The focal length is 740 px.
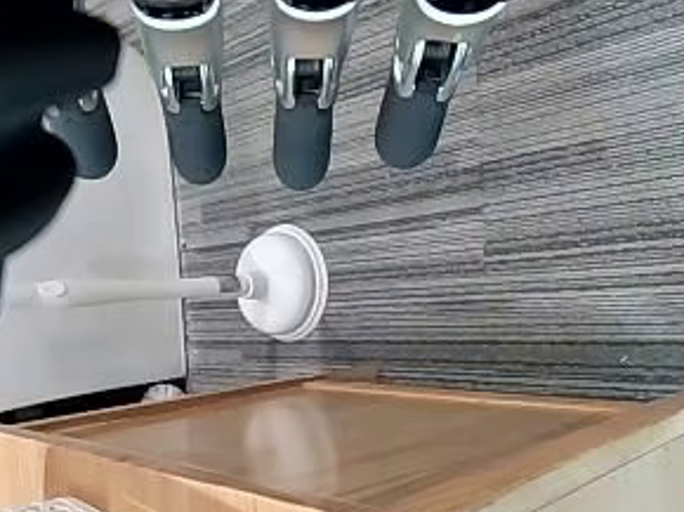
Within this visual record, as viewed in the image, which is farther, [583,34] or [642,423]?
[583,34]

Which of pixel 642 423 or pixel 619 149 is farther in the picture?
pixel 619 149

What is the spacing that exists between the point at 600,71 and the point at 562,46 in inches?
1.62

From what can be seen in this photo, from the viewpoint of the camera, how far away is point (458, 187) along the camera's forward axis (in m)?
0.74

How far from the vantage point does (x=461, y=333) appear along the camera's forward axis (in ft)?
2.42

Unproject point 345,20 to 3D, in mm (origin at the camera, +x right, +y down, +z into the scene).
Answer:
(0, -42, 142)

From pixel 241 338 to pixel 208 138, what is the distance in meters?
0.79

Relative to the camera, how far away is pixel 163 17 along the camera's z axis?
13.1cm

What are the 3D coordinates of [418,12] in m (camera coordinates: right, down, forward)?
(0.012, -0.041, 0.137)

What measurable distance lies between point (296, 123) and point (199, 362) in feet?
2.83

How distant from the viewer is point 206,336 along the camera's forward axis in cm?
98.1

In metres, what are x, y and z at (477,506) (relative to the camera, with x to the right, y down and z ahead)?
(0.058, 0.109, 0.321)

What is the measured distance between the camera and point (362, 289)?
2.672 ft

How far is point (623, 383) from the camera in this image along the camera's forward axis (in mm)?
637

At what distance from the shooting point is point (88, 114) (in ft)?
0.48

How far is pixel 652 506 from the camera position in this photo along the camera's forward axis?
1.487ft

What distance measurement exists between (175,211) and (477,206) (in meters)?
0.44

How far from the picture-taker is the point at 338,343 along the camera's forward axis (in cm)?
83.5

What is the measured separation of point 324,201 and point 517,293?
249 millimetres

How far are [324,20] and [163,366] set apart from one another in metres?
0.86
